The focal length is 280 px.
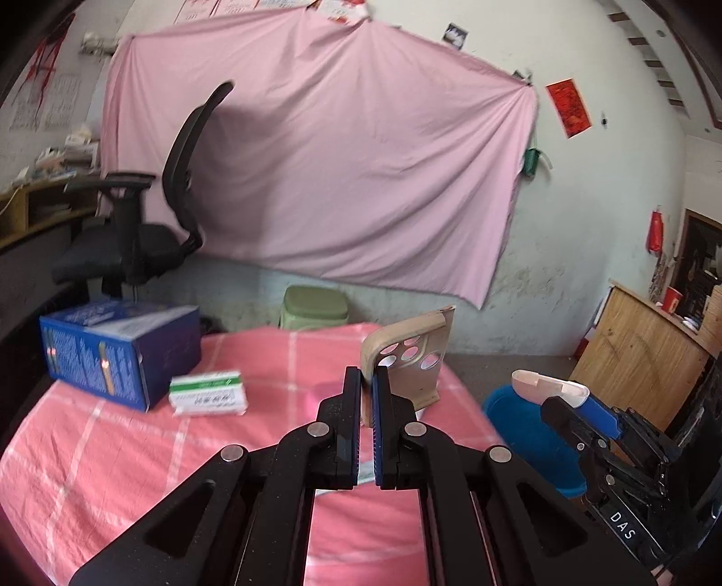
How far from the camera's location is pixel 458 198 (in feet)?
3.329

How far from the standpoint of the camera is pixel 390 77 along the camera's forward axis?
78.8 cm

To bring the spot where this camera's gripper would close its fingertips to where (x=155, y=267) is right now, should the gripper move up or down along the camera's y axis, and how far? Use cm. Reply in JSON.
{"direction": "up", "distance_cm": 13.0}

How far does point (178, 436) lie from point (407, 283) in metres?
1.071

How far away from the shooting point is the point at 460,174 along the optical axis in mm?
982

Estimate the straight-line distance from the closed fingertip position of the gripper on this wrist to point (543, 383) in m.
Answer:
0.113

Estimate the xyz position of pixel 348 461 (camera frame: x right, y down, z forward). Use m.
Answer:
(-0.004, 0.043, 0.068)

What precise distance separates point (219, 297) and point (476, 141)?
1.265 metres

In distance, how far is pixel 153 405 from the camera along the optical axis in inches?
7.52

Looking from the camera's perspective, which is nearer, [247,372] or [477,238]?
[247,372]

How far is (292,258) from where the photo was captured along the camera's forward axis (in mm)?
1034

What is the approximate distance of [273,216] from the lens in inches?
37.31

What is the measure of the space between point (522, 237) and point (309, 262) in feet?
3.385

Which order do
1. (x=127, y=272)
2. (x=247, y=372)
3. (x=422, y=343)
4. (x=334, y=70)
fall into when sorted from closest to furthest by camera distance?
(x=422, y=343) < (x=247, y=372) < (x=127, y=272) < (x=334, y=70)

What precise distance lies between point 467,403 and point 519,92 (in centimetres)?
133.9

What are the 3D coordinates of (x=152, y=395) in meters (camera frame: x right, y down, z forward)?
(-0.192, 0.084, 0.190)

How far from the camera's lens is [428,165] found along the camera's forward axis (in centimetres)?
95.7

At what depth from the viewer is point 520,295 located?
52.87 inches

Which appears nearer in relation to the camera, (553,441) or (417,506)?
(417,506)

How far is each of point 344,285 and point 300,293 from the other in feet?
0.703

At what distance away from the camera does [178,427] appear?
0.186m

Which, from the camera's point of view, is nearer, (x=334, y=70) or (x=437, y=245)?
(x=334, y=70)

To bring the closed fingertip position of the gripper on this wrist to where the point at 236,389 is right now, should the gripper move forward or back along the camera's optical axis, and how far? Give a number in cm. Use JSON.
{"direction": "forward", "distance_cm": 9.5}

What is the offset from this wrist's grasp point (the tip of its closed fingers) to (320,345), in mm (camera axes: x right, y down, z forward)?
(-56, 21, 234)

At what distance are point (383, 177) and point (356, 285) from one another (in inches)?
17.98

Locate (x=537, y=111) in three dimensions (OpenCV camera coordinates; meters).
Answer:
(0.865, -0.953, 0.911)

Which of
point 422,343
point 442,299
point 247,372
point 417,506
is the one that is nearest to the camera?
point 422,343
